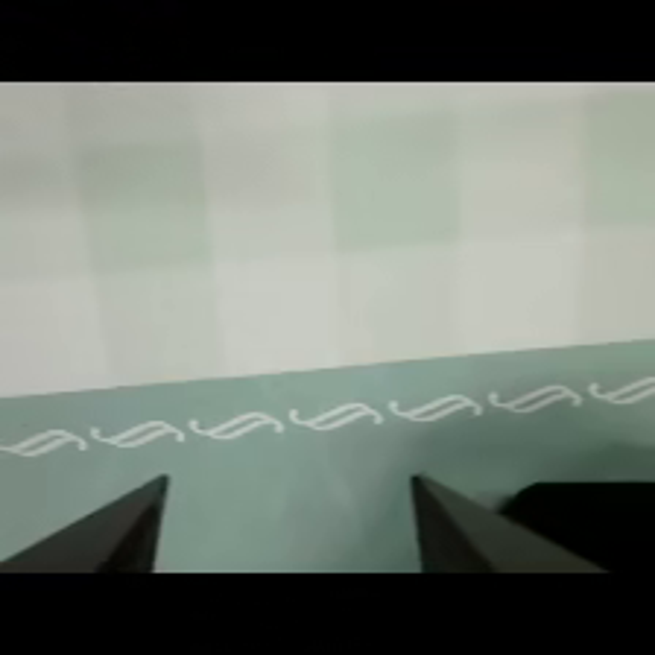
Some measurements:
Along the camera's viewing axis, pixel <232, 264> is 24.7 cm out.
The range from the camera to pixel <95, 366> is 26.0 cm.
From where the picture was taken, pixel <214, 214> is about 24.0 cm away.
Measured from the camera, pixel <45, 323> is 25.3 cm away.
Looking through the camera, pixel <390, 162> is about 23.5 cm away.
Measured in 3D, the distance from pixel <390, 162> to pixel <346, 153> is 1.6 cm.
